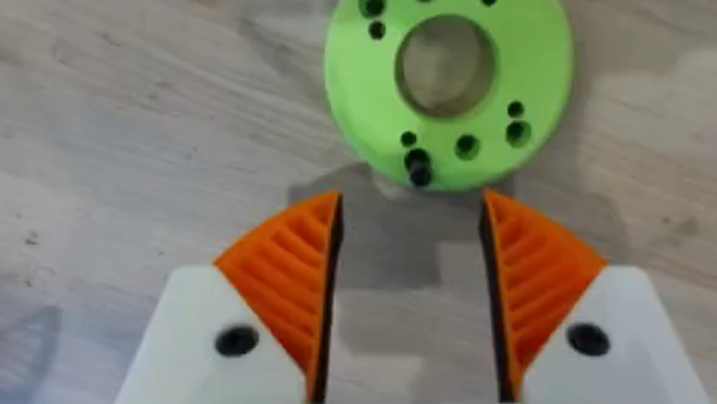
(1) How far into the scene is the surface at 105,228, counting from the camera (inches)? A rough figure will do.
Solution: 10 inches.
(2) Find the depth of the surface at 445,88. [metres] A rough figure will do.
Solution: 0.22 metres.
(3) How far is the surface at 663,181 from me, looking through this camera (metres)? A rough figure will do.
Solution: 0.22 metres.
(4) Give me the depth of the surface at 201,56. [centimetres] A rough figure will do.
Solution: 23 centimetres.
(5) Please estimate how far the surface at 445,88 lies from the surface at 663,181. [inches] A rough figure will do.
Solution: 4 inches.
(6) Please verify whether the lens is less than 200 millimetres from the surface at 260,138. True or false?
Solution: False.
